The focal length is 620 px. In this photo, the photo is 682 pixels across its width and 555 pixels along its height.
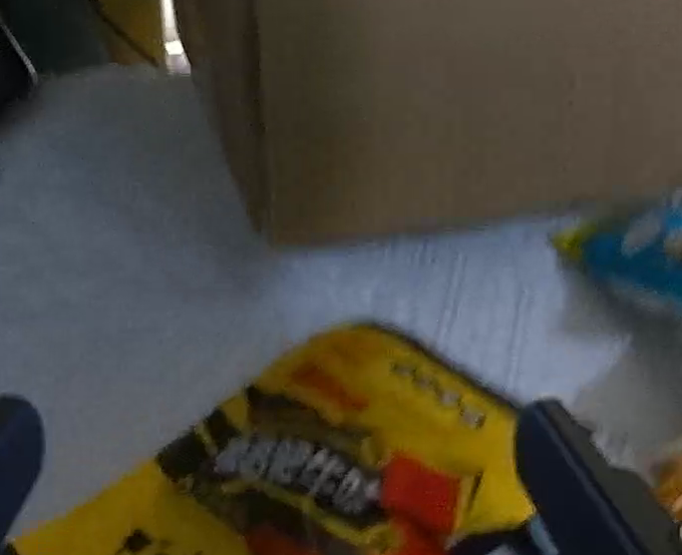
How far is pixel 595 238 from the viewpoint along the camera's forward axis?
256mm

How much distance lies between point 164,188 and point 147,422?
0.427 feet

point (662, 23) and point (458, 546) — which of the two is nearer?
point (458, 546)

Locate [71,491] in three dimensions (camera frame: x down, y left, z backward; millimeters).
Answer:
(70, 84, -174)

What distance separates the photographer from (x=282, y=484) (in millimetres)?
165

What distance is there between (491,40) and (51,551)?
22.6 centimetres

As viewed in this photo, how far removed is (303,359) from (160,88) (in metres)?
0.226

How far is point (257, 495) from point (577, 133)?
189 millimetres

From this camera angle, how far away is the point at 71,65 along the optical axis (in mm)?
362

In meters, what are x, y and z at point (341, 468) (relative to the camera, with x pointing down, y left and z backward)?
(0.053, -0.001, -0.166)

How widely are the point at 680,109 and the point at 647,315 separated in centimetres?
10.1

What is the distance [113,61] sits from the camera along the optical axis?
1.280ft

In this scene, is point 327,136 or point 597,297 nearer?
point 327,136

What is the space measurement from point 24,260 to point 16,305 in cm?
2.7

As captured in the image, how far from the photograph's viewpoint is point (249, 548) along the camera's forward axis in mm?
151

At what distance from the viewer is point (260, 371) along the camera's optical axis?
8.51 inches

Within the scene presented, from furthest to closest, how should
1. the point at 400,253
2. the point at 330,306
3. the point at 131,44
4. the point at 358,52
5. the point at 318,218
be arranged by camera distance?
the point at 131,44, the point at 400,253, the point at 330,306, the point at 318,218, the point at 358,52

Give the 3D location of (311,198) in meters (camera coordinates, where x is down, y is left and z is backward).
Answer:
(-0.028, 0.010, -0.212)

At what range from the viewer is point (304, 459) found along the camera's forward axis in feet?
0.560

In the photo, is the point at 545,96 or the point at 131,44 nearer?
the point at 545,96

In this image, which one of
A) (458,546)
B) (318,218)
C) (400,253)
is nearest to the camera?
(458,546)

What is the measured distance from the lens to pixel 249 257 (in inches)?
10.20

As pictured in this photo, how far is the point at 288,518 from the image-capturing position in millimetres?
156
